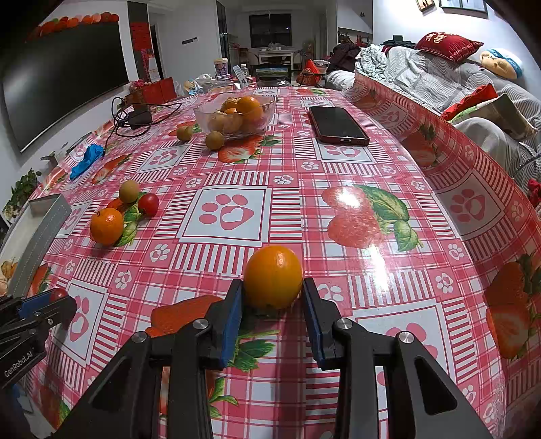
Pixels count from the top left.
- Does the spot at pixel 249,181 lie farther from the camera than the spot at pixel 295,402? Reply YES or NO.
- YES
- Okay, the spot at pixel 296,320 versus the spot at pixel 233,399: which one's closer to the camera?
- the spot at pixel 233,399
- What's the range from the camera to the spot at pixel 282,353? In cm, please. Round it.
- 10 cm
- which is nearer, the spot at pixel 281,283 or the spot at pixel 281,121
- the spot at pixel 281,283
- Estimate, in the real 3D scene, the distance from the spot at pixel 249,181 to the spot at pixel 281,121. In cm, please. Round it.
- 19 cm
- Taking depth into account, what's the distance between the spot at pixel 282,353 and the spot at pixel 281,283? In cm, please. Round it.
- 4 cm
